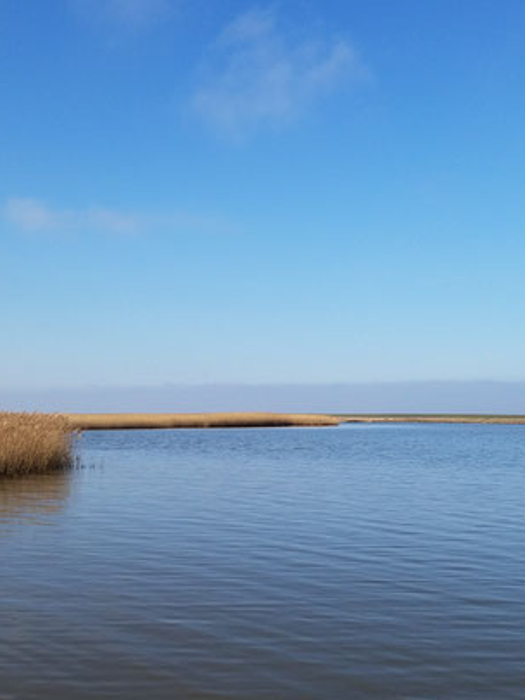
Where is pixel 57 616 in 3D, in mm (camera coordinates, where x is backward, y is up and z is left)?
(-9930, -3402, 2606)

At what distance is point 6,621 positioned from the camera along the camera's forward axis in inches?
379

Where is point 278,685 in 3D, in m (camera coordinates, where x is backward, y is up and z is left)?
(-7.45, -3.24, -0.16)

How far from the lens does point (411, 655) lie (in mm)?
8311

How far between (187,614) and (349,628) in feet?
6.95

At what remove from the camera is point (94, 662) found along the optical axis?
8.10 m

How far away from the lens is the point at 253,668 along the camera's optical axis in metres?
7.95

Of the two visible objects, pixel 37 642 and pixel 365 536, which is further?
pixel 365 536

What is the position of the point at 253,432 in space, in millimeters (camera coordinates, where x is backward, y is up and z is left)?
(-76151, -8252, 900)

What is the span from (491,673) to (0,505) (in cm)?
1606

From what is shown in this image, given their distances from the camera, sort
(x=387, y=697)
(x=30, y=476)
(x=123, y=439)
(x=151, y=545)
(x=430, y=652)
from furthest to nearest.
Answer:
1. (x=123, y=439)
2. (x=30, y=476)
3. (x=151, y=545)
4. (x=430, y=652)
5. (x=387, y=697)

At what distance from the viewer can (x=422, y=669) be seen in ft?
25.8

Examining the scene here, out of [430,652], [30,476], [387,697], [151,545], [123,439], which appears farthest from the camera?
[123,439]

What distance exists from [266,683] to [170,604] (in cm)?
331

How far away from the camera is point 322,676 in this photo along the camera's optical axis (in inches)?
303

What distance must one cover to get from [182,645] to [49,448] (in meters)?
23.3

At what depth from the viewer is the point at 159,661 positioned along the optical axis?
26.8 feet

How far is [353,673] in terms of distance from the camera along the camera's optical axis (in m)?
7.78

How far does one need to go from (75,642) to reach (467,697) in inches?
172

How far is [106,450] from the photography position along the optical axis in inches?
1858

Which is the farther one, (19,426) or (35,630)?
(19,426)

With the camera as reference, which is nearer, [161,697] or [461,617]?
[161,697]

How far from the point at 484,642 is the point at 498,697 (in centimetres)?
177
